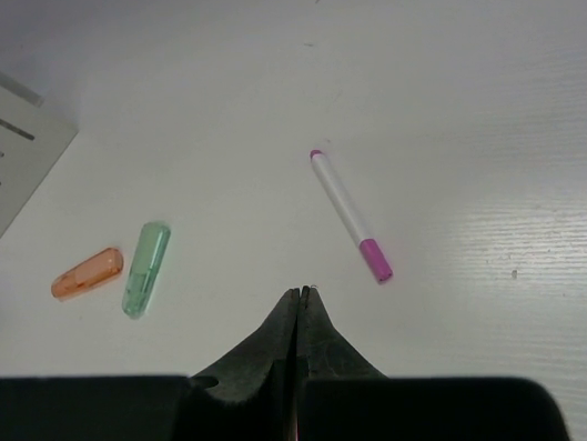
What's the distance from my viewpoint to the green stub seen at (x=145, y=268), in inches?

15.4 in.

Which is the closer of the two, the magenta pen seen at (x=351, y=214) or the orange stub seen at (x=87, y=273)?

The magenta pen.

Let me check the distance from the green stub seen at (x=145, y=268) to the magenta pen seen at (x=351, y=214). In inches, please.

7.5 in.

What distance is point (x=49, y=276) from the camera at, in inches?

18.1 in.

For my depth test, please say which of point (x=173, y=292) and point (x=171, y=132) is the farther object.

Point (x=171, y=132).

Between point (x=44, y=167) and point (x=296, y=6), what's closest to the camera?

Point (x=296, y=6).

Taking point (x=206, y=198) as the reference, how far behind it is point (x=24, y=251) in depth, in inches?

3.5 in.

